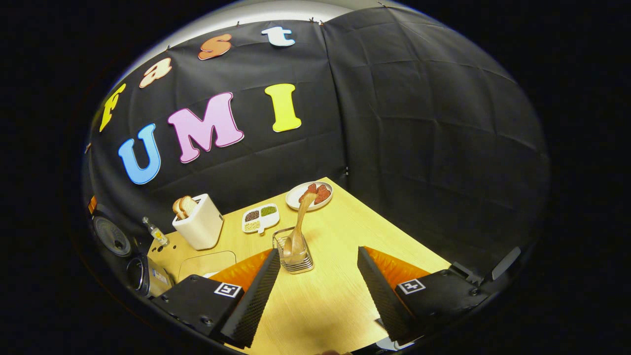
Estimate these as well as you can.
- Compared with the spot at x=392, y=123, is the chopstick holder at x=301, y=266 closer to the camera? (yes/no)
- Yes
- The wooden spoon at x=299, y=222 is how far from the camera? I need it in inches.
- 13.8 in
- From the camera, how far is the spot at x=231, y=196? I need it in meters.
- 0.777 m
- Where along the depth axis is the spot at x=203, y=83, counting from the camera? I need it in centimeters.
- 50.1 cm
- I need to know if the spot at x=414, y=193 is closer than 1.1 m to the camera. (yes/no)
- Yes
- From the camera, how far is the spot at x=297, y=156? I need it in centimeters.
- 91.2 cm
